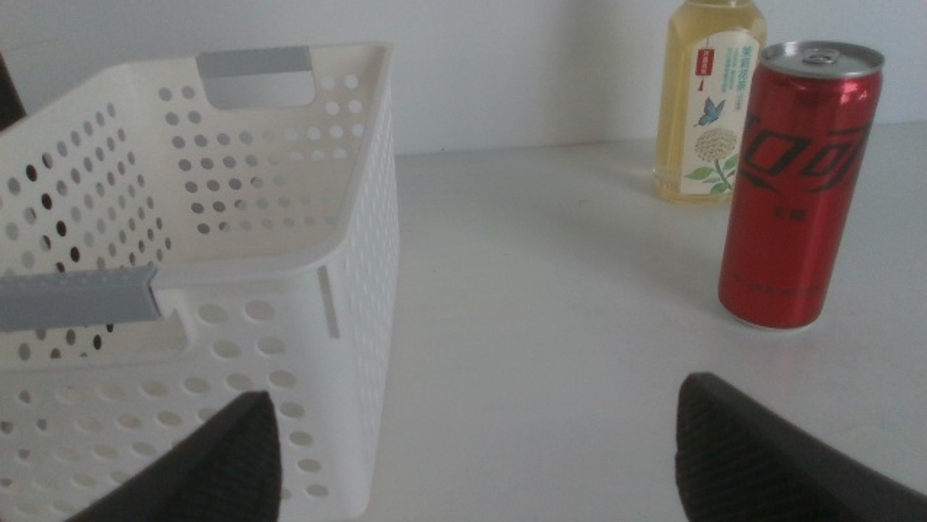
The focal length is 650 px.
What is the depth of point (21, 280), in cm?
20.5
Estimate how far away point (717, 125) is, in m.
0.470
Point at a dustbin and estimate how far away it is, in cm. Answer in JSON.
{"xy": [217, 248], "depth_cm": 48.1}
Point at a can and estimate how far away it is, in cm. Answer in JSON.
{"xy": [790, 183], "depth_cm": 31.8}
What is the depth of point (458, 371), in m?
0.360
